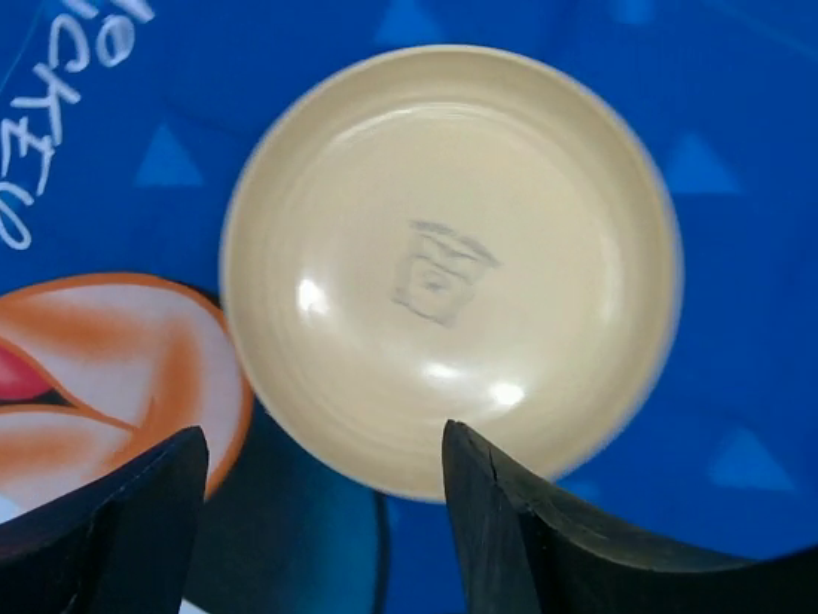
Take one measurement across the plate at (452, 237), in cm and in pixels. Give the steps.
True span ≈ 19.9 cm
Edges: (226, 312), (675, 227)
Span in the image = √((675 − 226)² + (312 − 227)²) = 457 px
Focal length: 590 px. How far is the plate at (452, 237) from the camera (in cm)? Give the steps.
Depth = focal length × true span / span in the image = 590 × 19.9 / 457 = 25.7 cm
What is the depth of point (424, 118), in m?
0.273
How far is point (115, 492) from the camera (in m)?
0.098
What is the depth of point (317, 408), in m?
0.272
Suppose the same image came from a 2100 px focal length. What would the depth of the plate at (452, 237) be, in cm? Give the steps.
Depth = focal length × true span / span in the image = 2100 × 19.9 / 457 = 91.4 cm
